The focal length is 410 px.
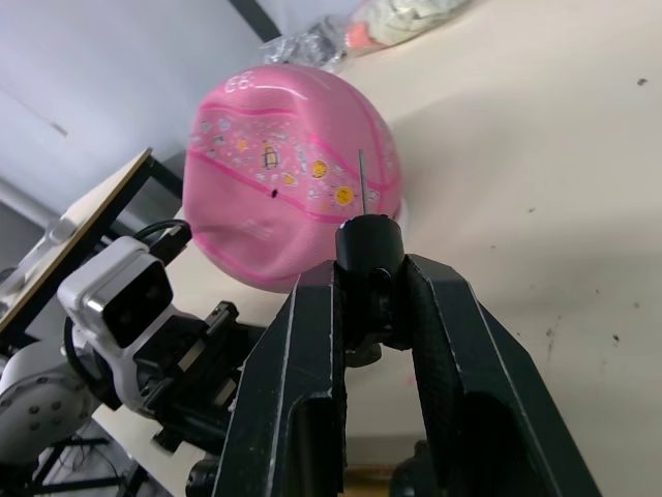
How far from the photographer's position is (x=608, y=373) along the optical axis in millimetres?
160

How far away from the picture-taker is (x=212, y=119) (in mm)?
286

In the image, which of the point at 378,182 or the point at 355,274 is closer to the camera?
the point at 355,274

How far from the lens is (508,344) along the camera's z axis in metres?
0.066

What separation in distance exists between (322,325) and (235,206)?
227 mm

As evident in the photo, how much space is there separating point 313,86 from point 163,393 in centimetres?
19.4

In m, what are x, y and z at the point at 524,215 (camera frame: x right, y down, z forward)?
(0.114, -0.017, 0.238)

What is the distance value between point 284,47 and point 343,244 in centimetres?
72.0

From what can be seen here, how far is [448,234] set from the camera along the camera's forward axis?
0.270m

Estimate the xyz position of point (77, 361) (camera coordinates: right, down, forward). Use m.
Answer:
(-0.157, 0.072, 0.249)

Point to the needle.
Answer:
(363, 182)

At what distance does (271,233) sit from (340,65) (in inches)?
19.57

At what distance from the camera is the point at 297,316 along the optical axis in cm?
7.1

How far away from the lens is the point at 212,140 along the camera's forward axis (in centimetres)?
28.6

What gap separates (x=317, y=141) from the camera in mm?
232

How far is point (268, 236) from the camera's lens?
0.882 feet

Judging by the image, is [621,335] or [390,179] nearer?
[621,335]

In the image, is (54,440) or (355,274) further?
(54,440)
